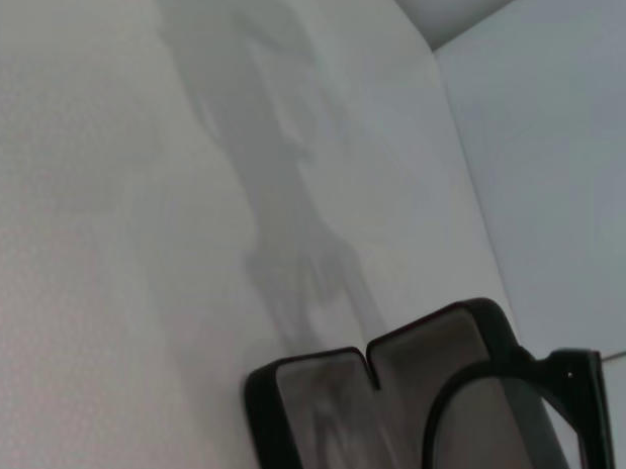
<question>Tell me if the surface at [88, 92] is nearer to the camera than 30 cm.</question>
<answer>yes</answer>
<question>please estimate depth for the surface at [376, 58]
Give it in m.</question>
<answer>around 0.502 m</answer>
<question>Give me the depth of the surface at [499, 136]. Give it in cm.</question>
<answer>around 57.7 cm</answer>
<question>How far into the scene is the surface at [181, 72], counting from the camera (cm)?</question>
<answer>around 25.3 cm</answer>
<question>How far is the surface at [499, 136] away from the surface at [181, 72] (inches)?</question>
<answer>around 15.6 in</answer>
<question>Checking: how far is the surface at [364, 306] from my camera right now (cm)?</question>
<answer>around 30.9 cm</answer>
